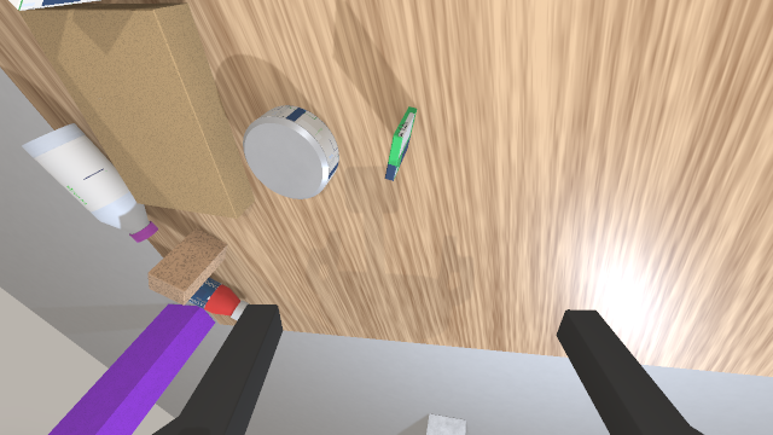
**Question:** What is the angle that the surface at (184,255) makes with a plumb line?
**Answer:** About 0 deg.

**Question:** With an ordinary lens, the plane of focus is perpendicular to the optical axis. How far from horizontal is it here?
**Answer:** About 41 deg.

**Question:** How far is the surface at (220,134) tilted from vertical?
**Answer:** About 0 deg.

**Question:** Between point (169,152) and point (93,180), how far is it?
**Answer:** About 139 mm.

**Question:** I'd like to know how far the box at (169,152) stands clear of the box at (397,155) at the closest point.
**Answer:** About 176 mm.

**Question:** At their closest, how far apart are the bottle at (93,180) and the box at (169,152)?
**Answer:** About 28 mm.

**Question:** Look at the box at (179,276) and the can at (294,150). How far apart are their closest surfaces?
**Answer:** About 175 mm.

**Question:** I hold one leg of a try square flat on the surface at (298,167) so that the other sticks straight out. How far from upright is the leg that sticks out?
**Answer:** About 0 deg.

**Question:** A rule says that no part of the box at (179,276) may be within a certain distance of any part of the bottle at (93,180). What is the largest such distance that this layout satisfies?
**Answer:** About 40 mm.

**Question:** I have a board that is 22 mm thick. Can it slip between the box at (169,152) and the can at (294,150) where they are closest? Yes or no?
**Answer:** Yes.

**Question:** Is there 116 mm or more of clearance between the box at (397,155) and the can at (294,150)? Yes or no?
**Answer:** No.

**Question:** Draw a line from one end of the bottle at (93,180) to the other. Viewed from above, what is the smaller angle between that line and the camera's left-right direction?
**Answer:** About 68 deg.

